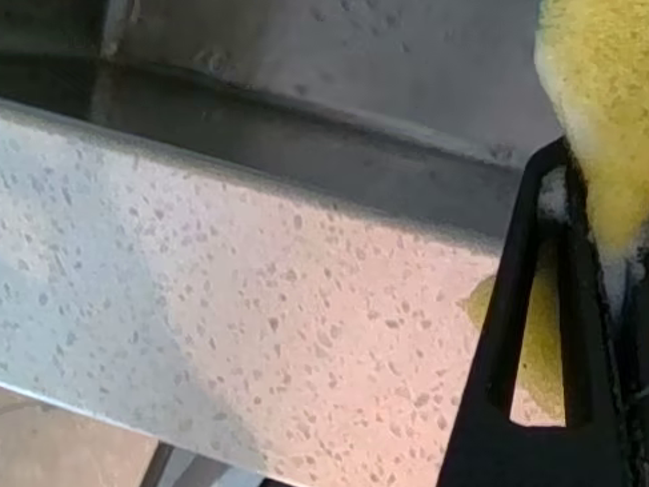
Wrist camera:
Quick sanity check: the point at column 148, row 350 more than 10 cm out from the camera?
yes
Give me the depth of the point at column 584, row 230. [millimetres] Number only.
104
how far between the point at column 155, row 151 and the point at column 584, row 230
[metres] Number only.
0.248
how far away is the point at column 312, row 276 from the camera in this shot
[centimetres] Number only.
31.1
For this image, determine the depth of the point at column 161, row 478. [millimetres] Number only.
1144
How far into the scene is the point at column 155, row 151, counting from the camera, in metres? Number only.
0.332
